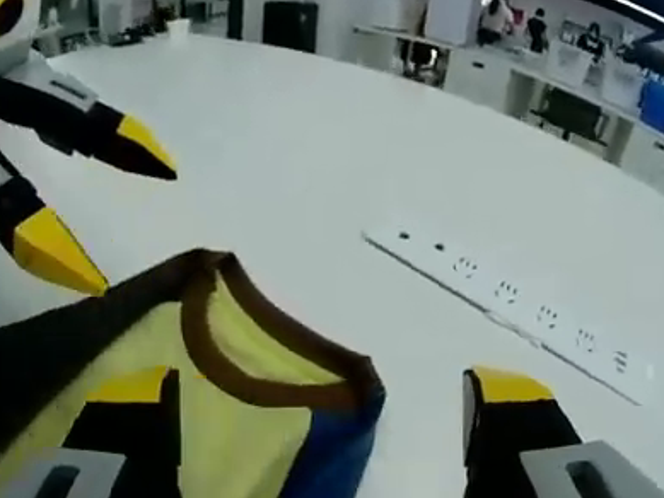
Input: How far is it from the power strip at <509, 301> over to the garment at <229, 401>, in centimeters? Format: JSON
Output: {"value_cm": 22.4}
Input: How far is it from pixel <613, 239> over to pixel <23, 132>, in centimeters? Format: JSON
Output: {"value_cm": 94.4}
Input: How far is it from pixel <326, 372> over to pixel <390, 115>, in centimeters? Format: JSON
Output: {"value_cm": 50.2}
